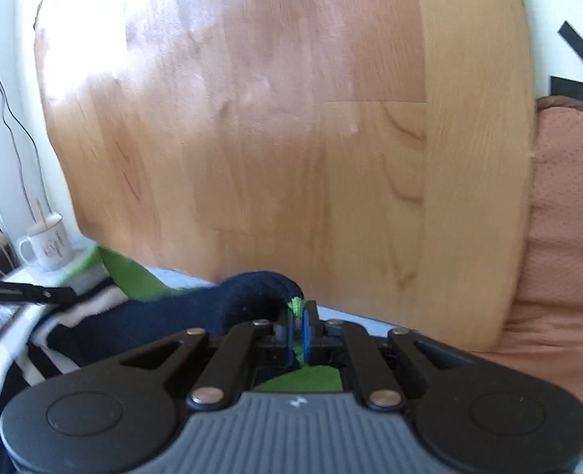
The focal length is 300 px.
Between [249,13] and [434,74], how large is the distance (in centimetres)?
16.4

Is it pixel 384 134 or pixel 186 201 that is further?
pixel 186 201

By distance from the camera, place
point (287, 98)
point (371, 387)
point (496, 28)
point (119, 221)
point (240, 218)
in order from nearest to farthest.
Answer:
point (371, 387), point (496, 28), point (287, 98), point (240, 218), point (119, 221)

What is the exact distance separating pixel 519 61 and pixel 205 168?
1.060 feet

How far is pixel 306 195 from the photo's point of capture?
0.29m

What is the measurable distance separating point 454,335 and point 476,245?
106 millimetres

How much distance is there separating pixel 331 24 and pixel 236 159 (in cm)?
16.5

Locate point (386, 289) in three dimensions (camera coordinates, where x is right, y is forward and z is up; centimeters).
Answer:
(9.7, 29.7, -5.4)

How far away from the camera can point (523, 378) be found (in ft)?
0.17

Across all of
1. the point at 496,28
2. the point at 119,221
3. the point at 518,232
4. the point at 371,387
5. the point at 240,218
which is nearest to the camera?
the point at 371,387

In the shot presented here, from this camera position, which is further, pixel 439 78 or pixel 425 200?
pixel 425 200

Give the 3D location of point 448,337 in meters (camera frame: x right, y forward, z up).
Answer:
(0.167, 0.277, -0.106)

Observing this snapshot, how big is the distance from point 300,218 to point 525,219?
0.700 feet

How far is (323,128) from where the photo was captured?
24.7 centimetres

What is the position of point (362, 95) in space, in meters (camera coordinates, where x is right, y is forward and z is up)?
(0.055, 0.216, 0.113)

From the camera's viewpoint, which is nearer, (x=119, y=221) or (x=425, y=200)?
(x=425, y=200)

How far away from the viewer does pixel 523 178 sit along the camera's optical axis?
0.587ft

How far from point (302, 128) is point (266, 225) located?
0.12m

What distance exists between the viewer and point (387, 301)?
0.30 m

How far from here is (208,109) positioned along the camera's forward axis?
285mm

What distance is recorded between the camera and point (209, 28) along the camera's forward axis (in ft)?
0.77

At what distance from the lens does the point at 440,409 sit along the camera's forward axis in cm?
4.9

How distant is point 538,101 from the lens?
0.484ft
